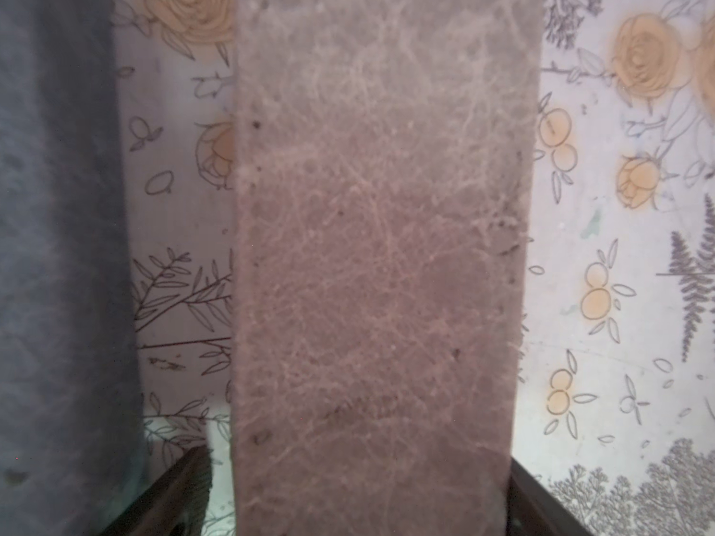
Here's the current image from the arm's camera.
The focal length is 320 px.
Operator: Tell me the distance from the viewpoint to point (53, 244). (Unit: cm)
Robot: 5.9cm
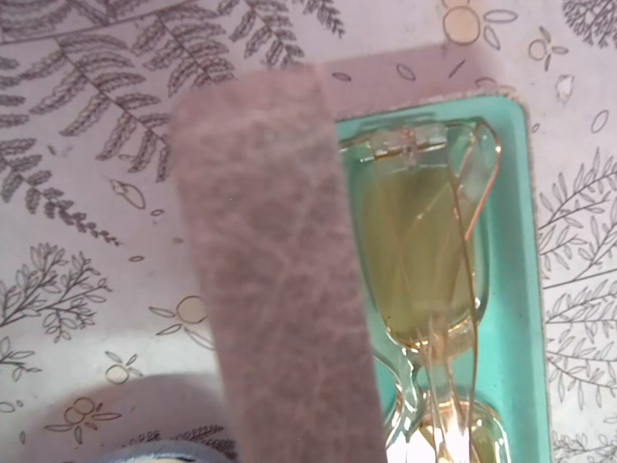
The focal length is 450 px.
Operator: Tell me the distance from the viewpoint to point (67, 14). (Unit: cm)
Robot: 12.2cm
